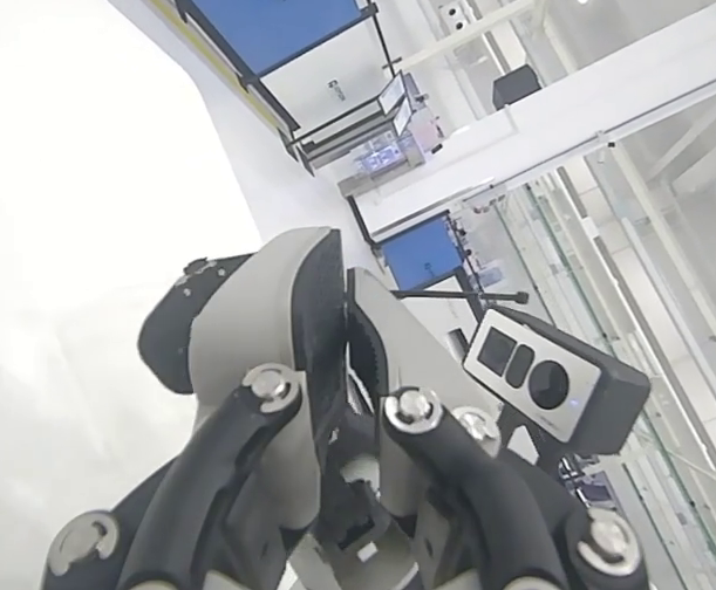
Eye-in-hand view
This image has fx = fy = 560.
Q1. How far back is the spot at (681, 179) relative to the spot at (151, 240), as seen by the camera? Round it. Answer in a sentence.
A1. The offset in depth of the spot at (681, 179) relative to the spot at (151, 240) is 375 centimetres.

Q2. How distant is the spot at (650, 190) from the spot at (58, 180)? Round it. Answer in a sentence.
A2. From the spot at (58, 180) to the spot at (650, 190) it is 489 centimetres.

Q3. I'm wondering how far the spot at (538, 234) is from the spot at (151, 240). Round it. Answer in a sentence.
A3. A straight line from the spot at (151, 240) to the spot at (538, 234) would be 502 centimetres long.

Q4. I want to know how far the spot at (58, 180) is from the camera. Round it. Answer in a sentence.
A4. The camera sees the spot at (58, 180) at a depth of 33 centimetres.

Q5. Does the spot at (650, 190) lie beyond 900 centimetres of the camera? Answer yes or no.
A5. No

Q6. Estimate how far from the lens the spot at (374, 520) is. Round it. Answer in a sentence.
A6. The distance from the camera to the spot at (374, 520) is 18 centimetres.

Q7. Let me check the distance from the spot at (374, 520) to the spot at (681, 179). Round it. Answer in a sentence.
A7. In the real scene, the spot at (374, 520) and the spot at (681, 179) are separated by 480 centimetres, point to point.

